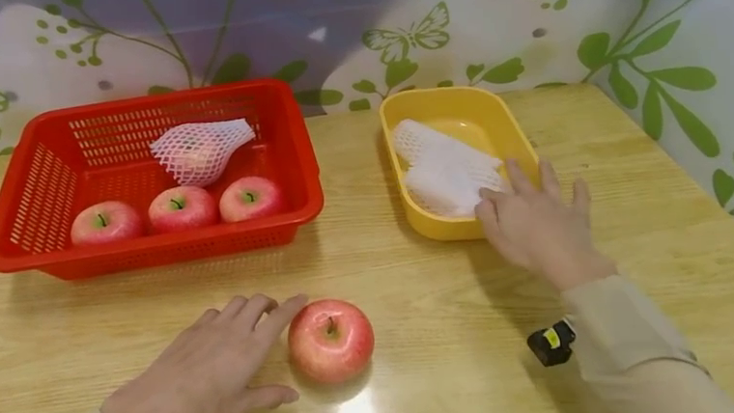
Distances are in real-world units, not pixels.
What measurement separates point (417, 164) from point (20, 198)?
45.8 cm

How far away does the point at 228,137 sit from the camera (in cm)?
59.4

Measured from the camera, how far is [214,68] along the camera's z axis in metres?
0.618

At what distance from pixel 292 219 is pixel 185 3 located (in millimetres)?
314

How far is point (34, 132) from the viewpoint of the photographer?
1.792ft

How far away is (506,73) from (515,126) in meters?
0.150

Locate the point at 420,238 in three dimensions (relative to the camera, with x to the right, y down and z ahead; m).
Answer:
(0.060, 0.040, 0.591)

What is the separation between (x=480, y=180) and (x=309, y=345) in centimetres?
30.4

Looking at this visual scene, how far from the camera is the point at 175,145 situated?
22.54 inches

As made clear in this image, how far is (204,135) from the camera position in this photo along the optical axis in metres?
0.588

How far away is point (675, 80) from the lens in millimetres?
640

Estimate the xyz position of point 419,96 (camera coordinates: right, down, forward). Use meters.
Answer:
(0.069, -0.165, 0.665)

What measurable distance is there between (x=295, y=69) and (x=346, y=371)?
42.9cm

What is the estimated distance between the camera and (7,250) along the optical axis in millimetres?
441

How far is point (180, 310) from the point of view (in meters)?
0.523

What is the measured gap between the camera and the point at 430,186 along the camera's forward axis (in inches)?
22.10

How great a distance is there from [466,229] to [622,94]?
0.386 meters

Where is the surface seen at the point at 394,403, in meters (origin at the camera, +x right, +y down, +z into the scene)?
(0.022, 0.198, 0.474)
